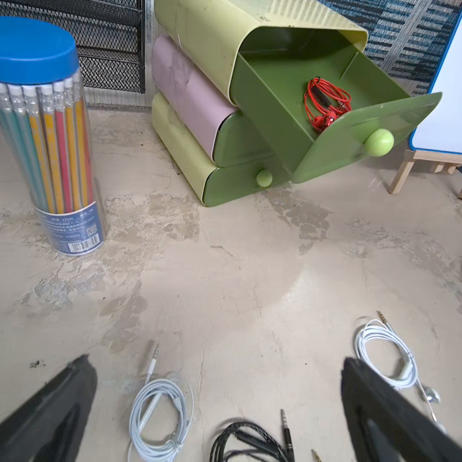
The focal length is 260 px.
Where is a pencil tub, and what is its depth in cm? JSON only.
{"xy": [20, 56], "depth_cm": 15.8}
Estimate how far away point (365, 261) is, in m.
0.388
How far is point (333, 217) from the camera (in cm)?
43.3
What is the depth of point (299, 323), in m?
0.306
